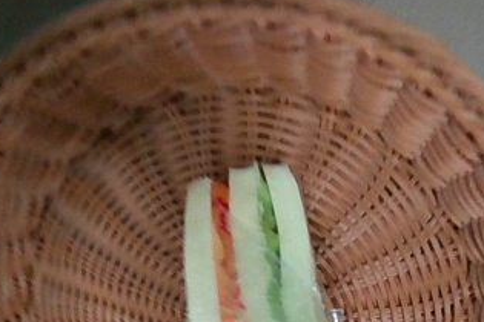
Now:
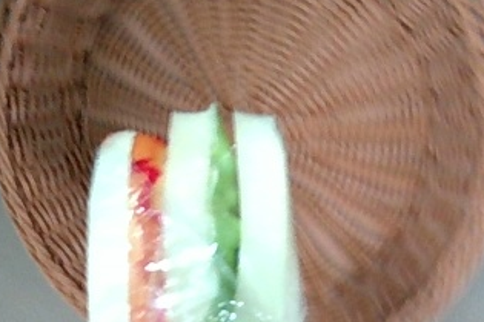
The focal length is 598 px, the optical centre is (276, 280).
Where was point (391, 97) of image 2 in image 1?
[423, 298]
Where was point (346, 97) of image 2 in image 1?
[369, 291]
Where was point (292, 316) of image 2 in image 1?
moved
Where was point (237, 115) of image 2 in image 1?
moved
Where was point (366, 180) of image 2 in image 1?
out of view
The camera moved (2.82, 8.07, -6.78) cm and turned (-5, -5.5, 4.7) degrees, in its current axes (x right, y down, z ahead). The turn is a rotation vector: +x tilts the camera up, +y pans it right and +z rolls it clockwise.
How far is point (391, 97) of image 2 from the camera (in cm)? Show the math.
In image 1: (423, 298)
Lens distortion: small
Without the rotation = (423, 298) rotated by (5, 5.5, -4.7) degrees = (485, 231)
Shift in y = 231 - 97 = 134 px
Pixels from centre = 231 - 280 = -49 px
Depth = (focal length · move down - pixels from centre · move ahead) / shift = (598 · 8.07 - (-49) · (-6.78)) / 134 = (4825.86 - 332.22) / 134 = 4493.64 / 134 = 33.5 cm
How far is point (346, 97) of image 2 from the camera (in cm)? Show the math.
In image 1: (369, 291)
Lens distortion: small
Without the rotation = (369, 291) rotated by (5, 5.5, -4.7) degrees = (428, 228)
Shift in y = 228 - 97 = 131 px
Pixels from centre = 228 - 280 = -52 px
Depth = (focal length · move down - pixels from centre · move ahead) / shift = (598 · 8.07 - (-52) · (-6.78)) / 131 = (4825.86 - 352.56) / 131 = 4473.3 / 131 = 34.1 cm
